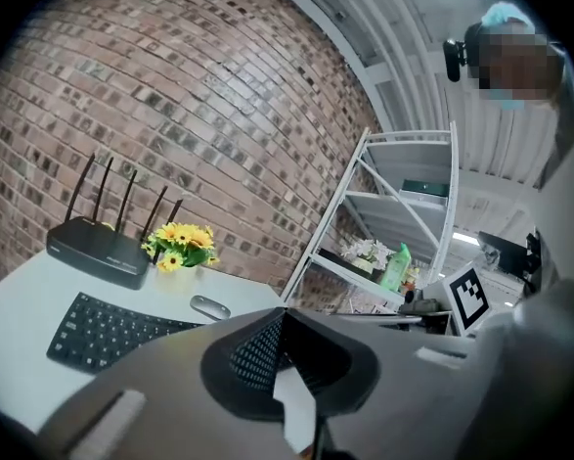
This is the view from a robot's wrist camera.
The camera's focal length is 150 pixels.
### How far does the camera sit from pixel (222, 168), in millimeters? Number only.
500

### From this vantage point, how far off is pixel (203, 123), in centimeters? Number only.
41.7

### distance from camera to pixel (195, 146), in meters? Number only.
0.423

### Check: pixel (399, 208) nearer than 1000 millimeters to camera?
yes

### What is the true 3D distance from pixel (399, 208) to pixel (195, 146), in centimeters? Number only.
93.9

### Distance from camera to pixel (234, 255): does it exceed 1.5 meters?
no

